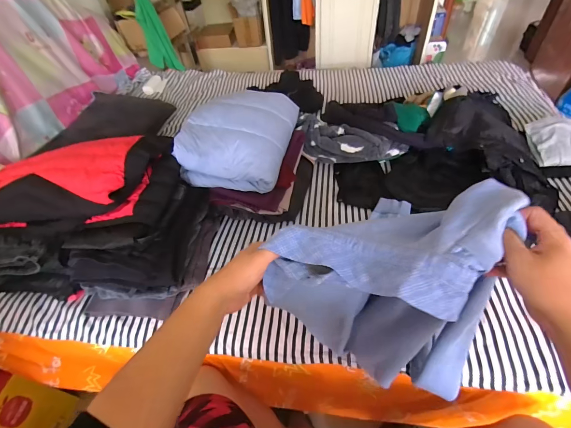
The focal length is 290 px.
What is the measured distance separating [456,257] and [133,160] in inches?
24.52

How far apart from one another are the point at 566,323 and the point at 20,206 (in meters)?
0.929

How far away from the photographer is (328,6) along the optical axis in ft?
5.897

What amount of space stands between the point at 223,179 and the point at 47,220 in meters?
0.400

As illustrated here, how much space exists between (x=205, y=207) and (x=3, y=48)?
990mm

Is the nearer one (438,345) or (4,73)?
(438,345)

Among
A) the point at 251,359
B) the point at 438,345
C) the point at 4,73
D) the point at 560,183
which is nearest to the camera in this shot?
the point at 438,345

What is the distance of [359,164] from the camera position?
1.017 meters

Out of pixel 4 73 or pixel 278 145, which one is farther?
pixel 4 73

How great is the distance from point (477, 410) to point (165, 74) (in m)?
1.943

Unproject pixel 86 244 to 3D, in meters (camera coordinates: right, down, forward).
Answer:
(-0.441, 0.067, 0.643)

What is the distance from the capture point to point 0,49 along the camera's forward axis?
1022 millimetres

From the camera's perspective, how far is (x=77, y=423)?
0.268 m

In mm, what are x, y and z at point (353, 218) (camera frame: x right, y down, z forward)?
(205, 12, 867)

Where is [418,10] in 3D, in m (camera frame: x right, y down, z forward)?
(0.967, -1.479, 2.104)

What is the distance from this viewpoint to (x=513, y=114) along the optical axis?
1.146 metres

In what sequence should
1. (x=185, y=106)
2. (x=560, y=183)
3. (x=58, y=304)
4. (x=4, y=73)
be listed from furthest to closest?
1. (x=185, y=106)
2. (x=4, y=73)
3. (x=560, y=183)
4. (x=58, y=304)

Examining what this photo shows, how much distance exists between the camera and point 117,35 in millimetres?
1582

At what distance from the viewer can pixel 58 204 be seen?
61.6 cm

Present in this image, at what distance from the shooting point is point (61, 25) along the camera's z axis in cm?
122.7

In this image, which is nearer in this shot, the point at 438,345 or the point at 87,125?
the point at 438,345

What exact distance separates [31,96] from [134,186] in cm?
91.8

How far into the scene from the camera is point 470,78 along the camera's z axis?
1.368 m
